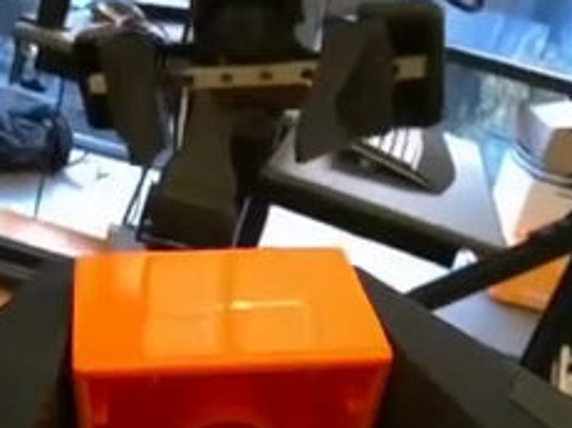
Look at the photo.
Seen from the camera, the orange-red brick located at (229, 379) lies at a depth of 3 inches.
The additional distance from the camera to point (387, 226), beyond point (313, 367), is 42 inches.
Seen from the camera, point (409, 406) lies at a depth of 3 inches.
From the viewpoint of this photo, point (11, 236) is 32 inches away.
By my estimate, point (558, 186) is 136 inches from the camera.
The z-distance from the camera to point (394, 426) is 3 inches.
In the real scene, point (387, 226) and the orange-red brick located at (229, 379) are separated by 42 inches, point to point.
Along the camera's viewing axis, point (139, 45) is 16 inches out.
